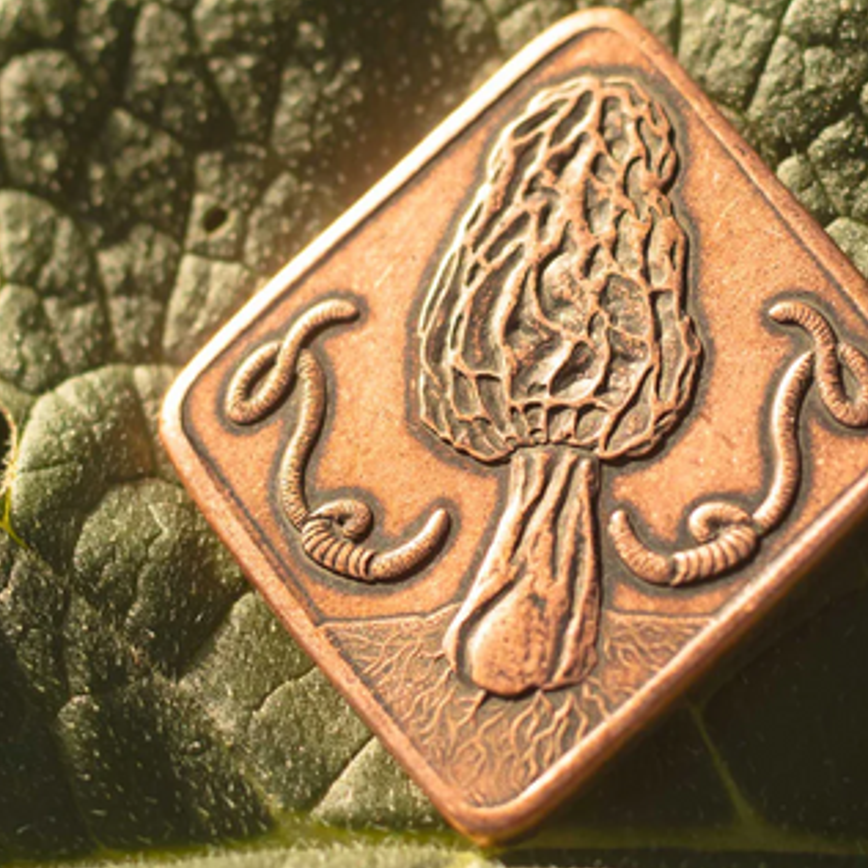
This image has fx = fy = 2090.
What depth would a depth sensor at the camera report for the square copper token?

about 4.0 in

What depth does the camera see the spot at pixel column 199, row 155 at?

about 4.4 in

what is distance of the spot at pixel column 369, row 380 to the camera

about 4.1 in

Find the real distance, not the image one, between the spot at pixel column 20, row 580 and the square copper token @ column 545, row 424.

about 1.1 in

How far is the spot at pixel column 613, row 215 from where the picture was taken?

about 4.1 in

